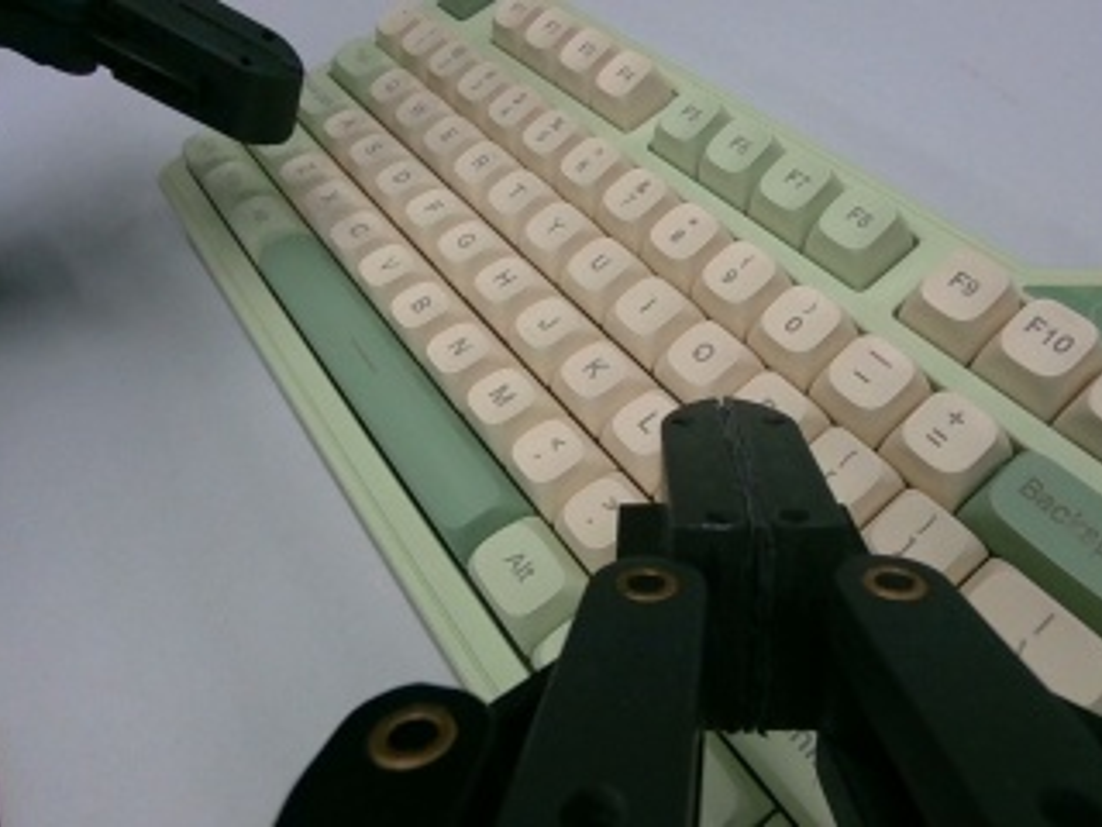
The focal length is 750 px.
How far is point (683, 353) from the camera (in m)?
0.160
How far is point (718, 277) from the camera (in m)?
0.166
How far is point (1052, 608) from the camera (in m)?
0.119
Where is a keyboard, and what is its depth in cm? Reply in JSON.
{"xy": [538, 249], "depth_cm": 18.6}
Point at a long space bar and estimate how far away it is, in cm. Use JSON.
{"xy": [463, 491], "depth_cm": 15.3}
